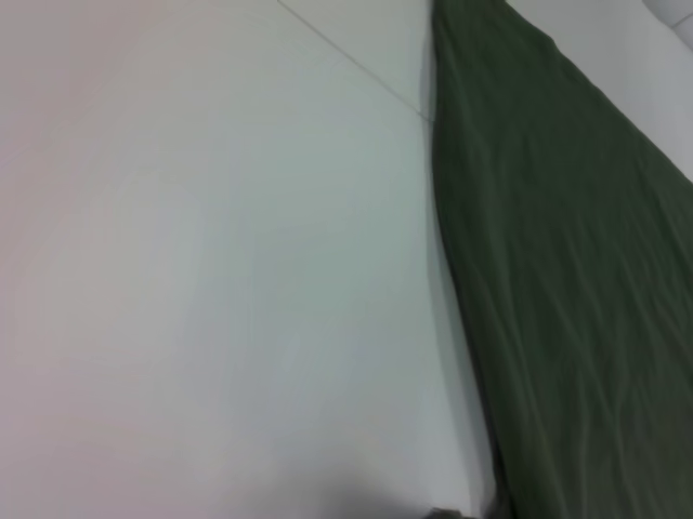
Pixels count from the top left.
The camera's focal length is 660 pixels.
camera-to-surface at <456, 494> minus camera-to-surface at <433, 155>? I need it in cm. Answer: -9.8
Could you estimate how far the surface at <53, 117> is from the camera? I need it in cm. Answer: 20.4
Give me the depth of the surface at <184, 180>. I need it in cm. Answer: 22.7
